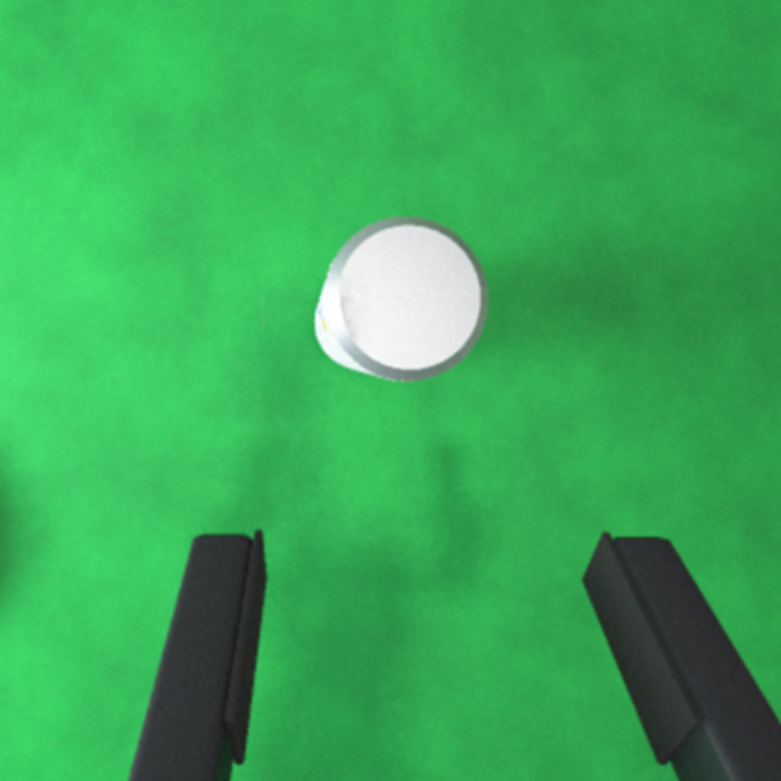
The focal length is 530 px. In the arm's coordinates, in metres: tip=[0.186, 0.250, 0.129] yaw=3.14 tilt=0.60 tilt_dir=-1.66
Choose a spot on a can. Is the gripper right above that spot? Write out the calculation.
Can: pixel (402, 301)
Going straight down, the gripper lands at: (356, 439)
Offset right in the picture ≈ 0.001 m
Offset up in the picture ≈ 0.064 m
Picture right, in the arm's axes = (cos(yaw), sin(yaw)) = (cos(3.14), sin(3.14)) = (-1.000, 0.002)
Picture up, in the arm's axes = (-sin(yaw), cos(yaw)) = (-0.002, -1.000)
Move = offset right * picture right + offset up * picture up = 0.001 * (-1.000, 0.002) + 0.064 * (-0.002, -1.000) = (-0.001, -0.064) m
Goal = tip + move = (0.186, 0.250) + (-0.001, -0.064) = (0.185, 0.186) m
Length of the move = sqrt((-0.001)^2 + (-0.064)^2) = 0.064 m
Lined up (within 0.02 m)? 0.064 >= 0.02, so no
